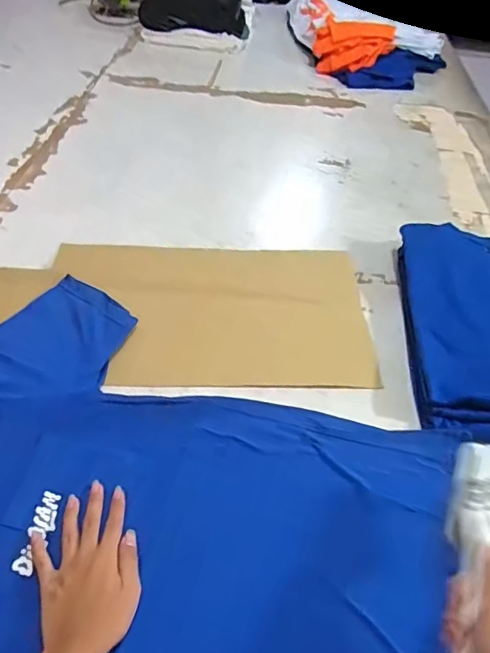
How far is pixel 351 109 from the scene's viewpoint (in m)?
1.191

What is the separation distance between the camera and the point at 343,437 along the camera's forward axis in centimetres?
56.3

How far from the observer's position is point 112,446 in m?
0.529

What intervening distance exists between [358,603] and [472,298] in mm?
416

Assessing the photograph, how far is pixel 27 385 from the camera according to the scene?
0.570 m

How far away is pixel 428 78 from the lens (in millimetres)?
1354

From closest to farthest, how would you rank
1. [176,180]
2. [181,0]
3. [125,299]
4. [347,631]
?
[347,631]
[125,299]
[176,180]
[181,0]

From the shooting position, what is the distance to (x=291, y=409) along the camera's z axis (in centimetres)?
59.3

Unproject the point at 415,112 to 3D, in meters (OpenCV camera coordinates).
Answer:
(0.426, -0.535, 1.214)

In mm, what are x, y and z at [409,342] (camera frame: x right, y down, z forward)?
(225, 22, 666)

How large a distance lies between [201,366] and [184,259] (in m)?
0.187

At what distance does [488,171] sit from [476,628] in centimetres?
93.5

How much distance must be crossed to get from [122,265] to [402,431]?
0.442 metres

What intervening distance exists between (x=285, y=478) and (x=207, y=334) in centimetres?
21.1

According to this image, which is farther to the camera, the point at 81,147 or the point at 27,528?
the point at 81,147

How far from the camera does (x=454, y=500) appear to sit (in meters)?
0.442

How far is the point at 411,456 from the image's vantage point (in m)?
0.551

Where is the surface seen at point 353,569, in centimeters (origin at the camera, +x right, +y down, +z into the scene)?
(10.4, 23.1, 46.2)

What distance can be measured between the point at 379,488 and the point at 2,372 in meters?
0.454

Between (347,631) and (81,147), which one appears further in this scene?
(81,147)

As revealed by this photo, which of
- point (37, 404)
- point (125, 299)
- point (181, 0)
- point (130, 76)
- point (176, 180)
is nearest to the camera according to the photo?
point (37, 404)

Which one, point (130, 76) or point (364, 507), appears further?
point (130, 76)

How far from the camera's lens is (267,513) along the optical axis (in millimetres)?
494
